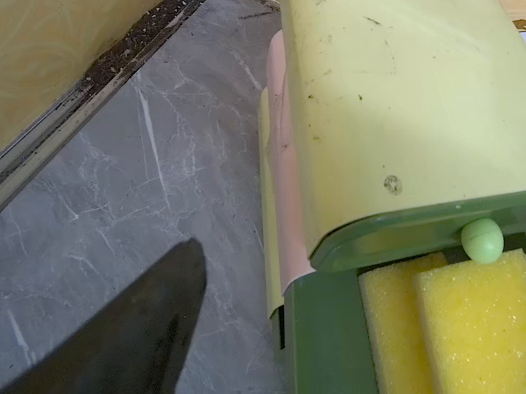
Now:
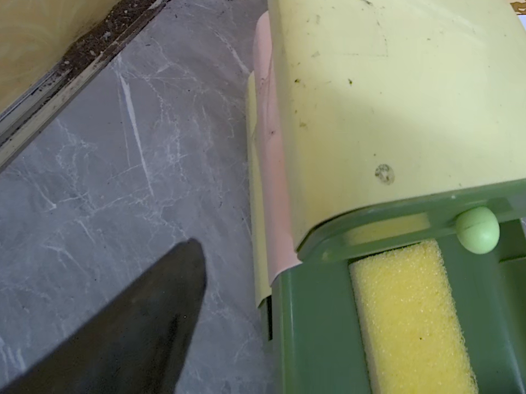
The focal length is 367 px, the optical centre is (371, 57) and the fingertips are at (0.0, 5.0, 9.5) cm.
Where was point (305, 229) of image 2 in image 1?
[317, 237]
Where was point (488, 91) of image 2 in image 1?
[491, 107]
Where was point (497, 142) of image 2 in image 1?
[501, 155]
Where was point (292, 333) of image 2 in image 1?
[302, 341]
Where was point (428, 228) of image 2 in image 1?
[434, 238]
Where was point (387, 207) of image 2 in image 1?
[394, 216]
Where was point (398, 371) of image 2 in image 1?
[406, 382]
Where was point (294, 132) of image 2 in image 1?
[308, 145]
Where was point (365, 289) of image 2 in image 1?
[375, 299]
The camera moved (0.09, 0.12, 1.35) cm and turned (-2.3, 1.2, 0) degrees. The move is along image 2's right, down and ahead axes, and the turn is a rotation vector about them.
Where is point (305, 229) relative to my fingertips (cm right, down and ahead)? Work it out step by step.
Match in image 1: (317, 237)
Lens distortion: small, but non-square pixels can throw off triangulation
Depth by eye ≈ 16.2 cm
Right of the camera ≈ -2.9 cm
Down from the camera ≈ 7.1 cm
Offset = (right, down, depth) - fingertips = (-2.9, 7.1, 16.2) - (0.0, 5.0, 9.5) = (-2.9, 2.1, 6.7) cm
Is that point where the fingertips would close? no
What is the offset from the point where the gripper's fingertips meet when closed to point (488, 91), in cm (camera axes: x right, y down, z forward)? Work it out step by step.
Match in image 1: (491, 107)
Lens distortion: small
Without the rotation = (491, 107) rotated by (2.3, -1.2, 0) degrees = (482, 92)
Disparity in x = 482 - 488 = -6 px, too small to triangulate
Depth by eye ≈ 22.6 cm
Right of the camera = (x - centre x) * depth / focal length = (488 - 371) * 22.6 / 367 = 7.2 cm
Down from the camera = (y - centre y) * depth / focal length = (91 - 57) * 22.6 / 367 = 2.1 cm
Offset = (right, down, depth) - fingertips = (7.2, 2.1, 22.6) - (0.0, 5.0, 9.5) = (7.2, -2.9, 13.1) cm
Is that point where the fingertips would close? no
